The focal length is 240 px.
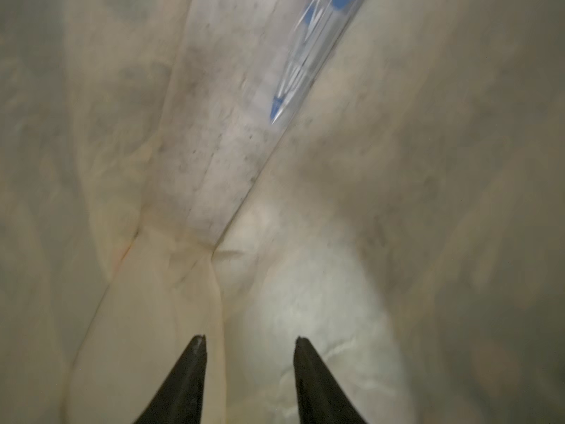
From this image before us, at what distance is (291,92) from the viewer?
0.196 metres

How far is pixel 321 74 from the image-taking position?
0.183m

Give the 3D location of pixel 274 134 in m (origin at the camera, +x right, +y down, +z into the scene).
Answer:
(-0.008, -0.063, 0.208)

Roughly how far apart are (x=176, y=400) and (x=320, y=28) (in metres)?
0.217

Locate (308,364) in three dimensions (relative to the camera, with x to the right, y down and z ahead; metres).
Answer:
(0.008, 0.046, 0.078)

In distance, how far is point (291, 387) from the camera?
184 mm

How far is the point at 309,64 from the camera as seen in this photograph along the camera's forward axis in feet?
0.612

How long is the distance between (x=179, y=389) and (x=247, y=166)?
0.604 feet

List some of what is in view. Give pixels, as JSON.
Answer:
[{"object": "clear packet", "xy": [307, 54]}]

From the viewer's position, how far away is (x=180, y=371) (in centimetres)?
7.0

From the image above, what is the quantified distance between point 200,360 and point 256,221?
15.4 centimetres

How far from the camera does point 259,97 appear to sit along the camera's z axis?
0.210 m

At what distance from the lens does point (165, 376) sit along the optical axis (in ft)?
0.599

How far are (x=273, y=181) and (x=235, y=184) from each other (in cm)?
4.5

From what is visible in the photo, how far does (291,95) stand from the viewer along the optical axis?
0.197 meters
